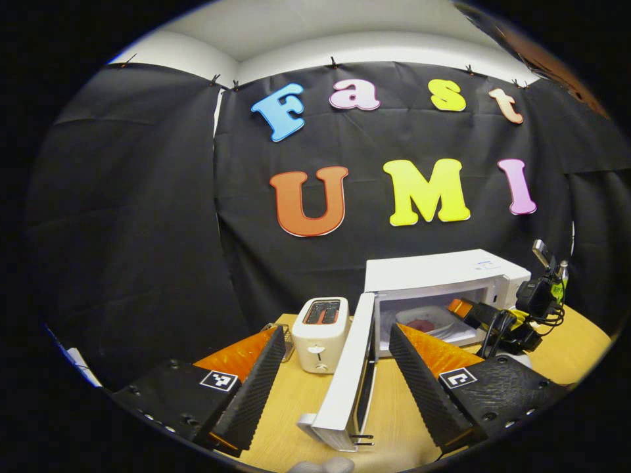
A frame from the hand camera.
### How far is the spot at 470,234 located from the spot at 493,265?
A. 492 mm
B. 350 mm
B

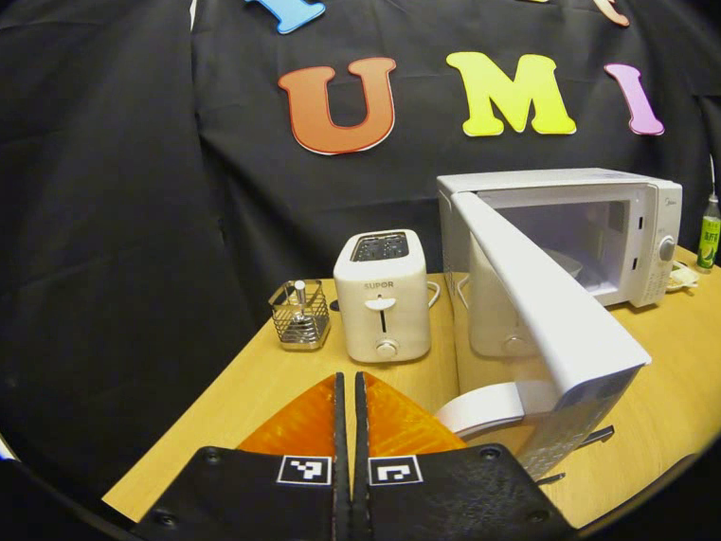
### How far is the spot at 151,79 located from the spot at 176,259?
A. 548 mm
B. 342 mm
A

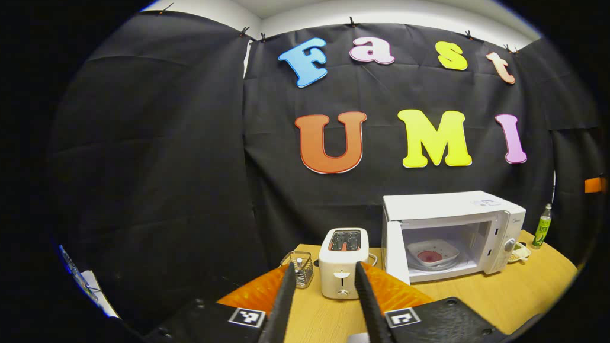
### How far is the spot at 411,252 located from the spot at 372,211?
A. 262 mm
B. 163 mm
A

